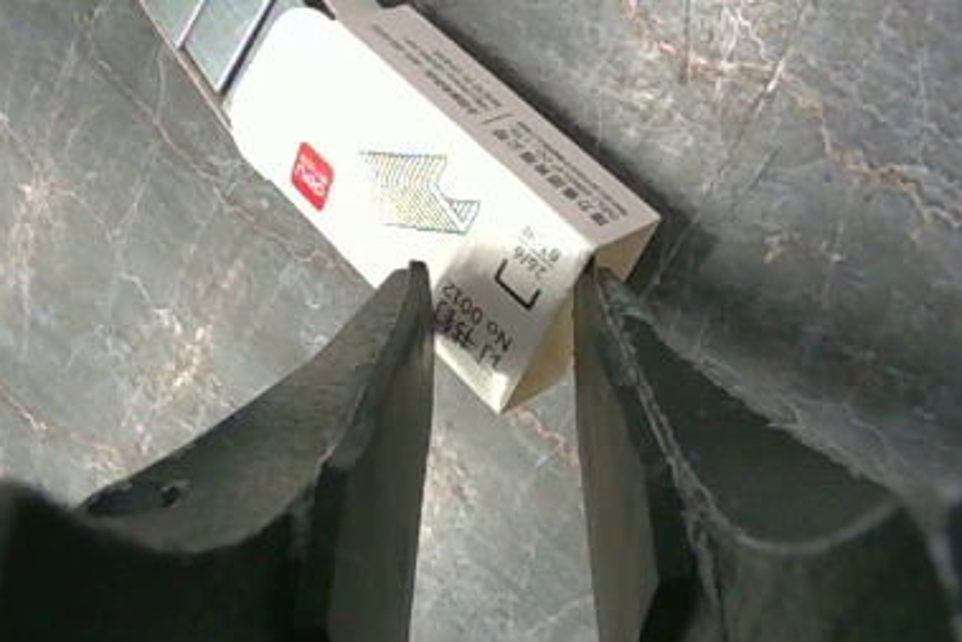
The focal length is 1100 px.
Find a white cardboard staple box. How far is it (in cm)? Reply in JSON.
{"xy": [432, 173], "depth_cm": 15.3}
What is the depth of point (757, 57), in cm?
14.2
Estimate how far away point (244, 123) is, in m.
0.178
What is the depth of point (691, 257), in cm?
14.9
